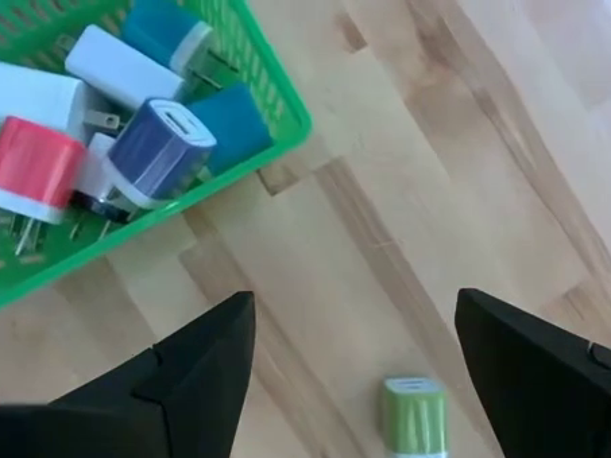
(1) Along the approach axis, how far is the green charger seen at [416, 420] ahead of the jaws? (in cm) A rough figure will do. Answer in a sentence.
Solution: Along the gripper's pointing direction, the green charger seen at [416, 420] lies ahead of the fingertips by 7 cm.
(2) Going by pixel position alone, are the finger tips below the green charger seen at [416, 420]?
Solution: No.
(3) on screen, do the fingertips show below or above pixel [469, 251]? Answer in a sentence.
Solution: In the picture, the fingertips are below pixel [469, 251].
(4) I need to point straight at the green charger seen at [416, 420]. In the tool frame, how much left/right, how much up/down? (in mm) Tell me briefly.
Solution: Move 32 mm right and 96 mm down.
